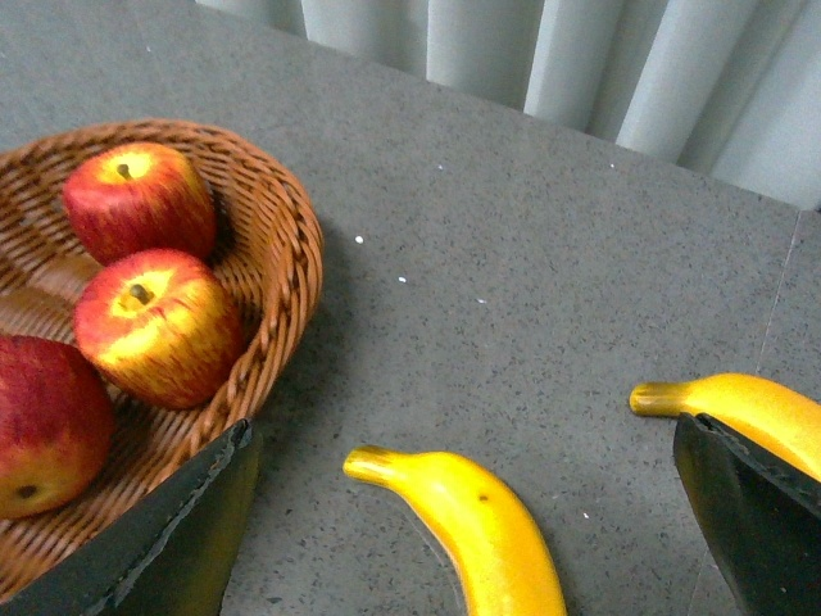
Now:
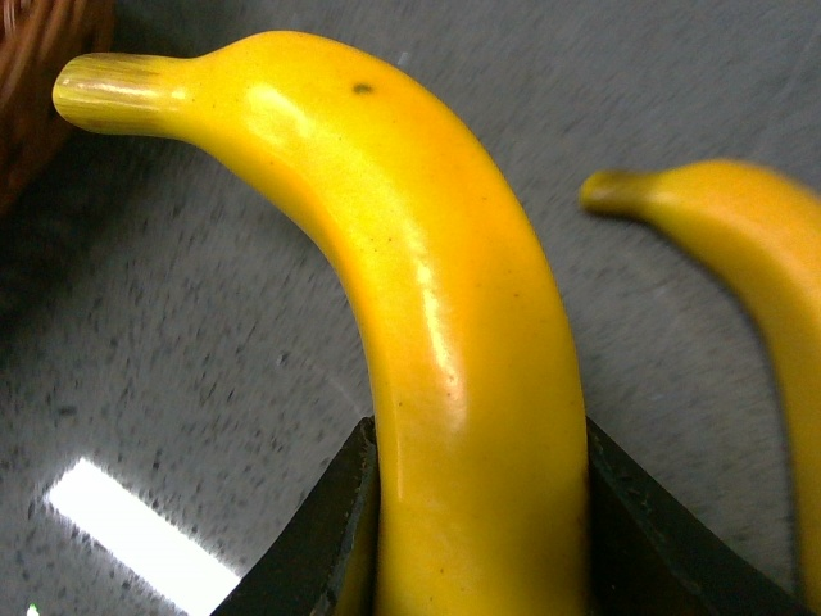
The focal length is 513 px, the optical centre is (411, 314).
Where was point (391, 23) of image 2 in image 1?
[469, 275]
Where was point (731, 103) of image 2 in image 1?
[735, 311]
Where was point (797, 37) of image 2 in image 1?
[776, 254]
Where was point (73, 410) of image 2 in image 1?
[279, 599]
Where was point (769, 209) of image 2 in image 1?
[776, 413]
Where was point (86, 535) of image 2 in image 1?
out of view
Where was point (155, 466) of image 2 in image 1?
out of view
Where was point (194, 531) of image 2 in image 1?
out of view
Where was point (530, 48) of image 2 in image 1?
[573, 283]
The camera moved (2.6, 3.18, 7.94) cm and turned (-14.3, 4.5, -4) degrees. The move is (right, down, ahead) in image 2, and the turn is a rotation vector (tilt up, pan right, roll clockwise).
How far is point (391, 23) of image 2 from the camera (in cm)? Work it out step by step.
Same point in image 1: (469, 275)
Lens distortion: small
Corrected for the turn = (469, 275) rotated by (14.3, -4.5, 4) degrees = (438, 145)
Shift in y = 145 - 23 = 122 px
Pixels from centre = 145 - 314 = -169 px
Depth = (focal length * move down - pixels from centre * move ahead) / shift = (513 * 3.18 - (-169) * 7.94) / 122 = (1631.34 - (-1341.86)) / 122 = 2973.2 / 122 = 24.4 cm
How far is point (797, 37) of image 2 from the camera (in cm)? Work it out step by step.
Same point in image 1: (776, 254)
Lens distortion: small
Corrected for the turn = (776, 254) rotated by (14.3, -4.5, 4) degrees = (744, 150)
Shift in y = 150 - 37 = 113 px
Pixels from centre = 150 - 314 = -164 px
Depth = (focal length * move down - pixels from centre * move ahead) / shift = (513 * 3.18 - (-164) * 7.94) / 113 = (1631.34 - (-1302.16)) / 113 = 2933.5 / 113 = 26.0 cm
